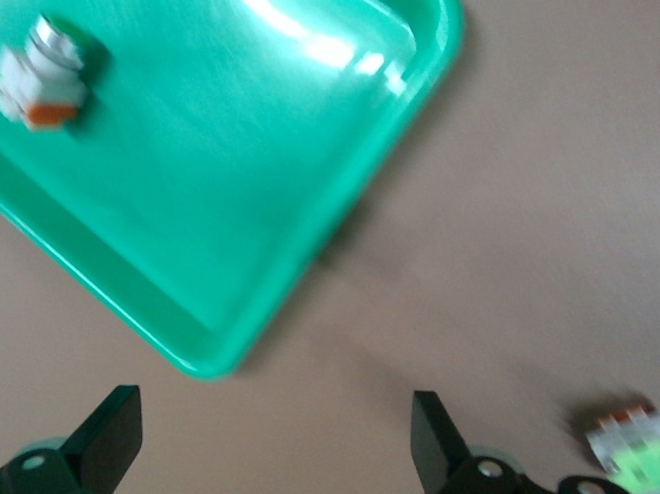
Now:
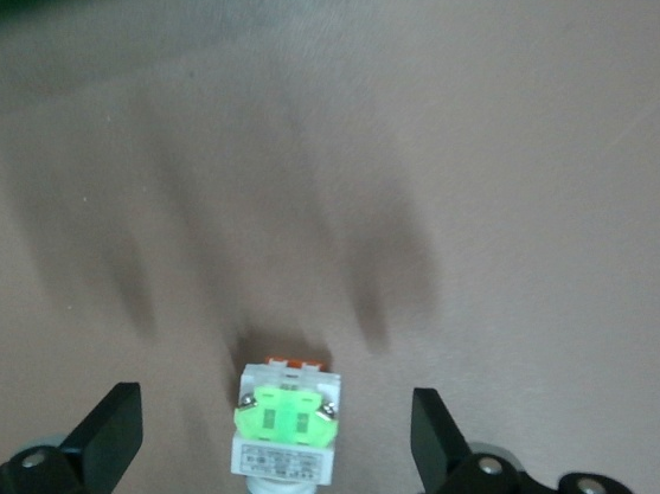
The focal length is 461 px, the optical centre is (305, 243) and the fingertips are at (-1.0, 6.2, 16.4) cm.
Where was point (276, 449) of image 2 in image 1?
out of view
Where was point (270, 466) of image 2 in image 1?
out of view
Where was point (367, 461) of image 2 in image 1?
out of view
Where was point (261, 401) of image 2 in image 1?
[624, 465]
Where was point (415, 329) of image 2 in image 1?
out of view
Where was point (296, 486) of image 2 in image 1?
out of view
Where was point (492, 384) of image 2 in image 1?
out of view
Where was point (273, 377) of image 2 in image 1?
[619, 441]
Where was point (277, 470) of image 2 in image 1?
out of view
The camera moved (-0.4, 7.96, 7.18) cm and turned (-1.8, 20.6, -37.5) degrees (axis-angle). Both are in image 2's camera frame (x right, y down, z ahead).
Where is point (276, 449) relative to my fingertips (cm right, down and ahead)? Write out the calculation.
Same point in image 1: out of view, so can't triangulate
Estimated depth ~ 16.3 cm
Right of the camera = (x - centre x) * depth / focal length = (276 - 305) * 16.3 / 461 = -1.0 cm
Down from the camera = (y - centre y) * depth / focal length = (449 - 243) * 16.3 / 461 = 7.3 cm
Offset = (right, down, depth) - fingertips = (-1.0, 7.3, 16.3) - (-1.0, 6.2, 16.4) = (0.0, 1.1, -0.1) cm
Would closing now pinch that exact spot? maybe
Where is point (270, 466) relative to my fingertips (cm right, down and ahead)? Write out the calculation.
Same point in image 1: out of view, so can't triangulate
Estimated depth ~ 16.4 cm
Right of the camera = (x - centre x) * depth / focal length = (270 - 305) * 16.4 / 461 = -1.2 cm
Down from the camera = (y - centre y) * depth / focal length = (466 - 243) * 16.4 / 461 = 7.9 cm
Offset = (right, down, depth) - fingertips = (-1.2, 7.9, 16.4) - (-1.0, 6.2, 16.4) = (-0.2, 1.7, 0.0) cm
Would closing now pinch that exact spot? maybe
